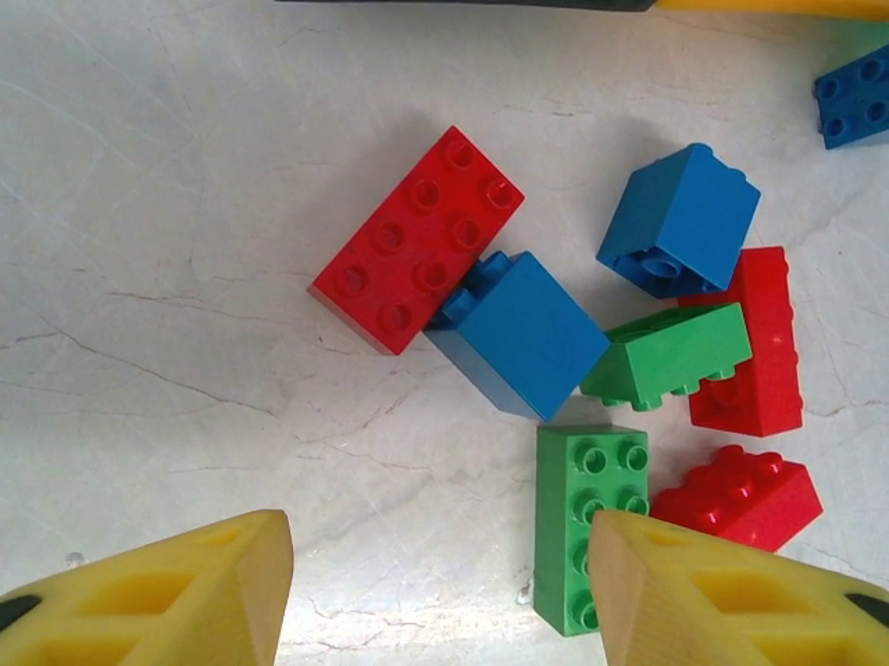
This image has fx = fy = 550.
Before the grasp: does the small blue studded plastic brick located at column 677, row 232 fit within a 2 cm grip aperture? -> no
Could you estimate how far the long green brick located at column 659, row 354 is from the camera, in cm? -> about 16.8 cm
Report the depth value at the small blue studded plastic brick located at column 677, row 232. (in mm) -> about 171 mm
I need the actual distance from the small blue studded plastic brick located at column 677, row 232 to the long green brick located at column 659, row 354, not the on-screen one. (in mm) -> about 39 mm
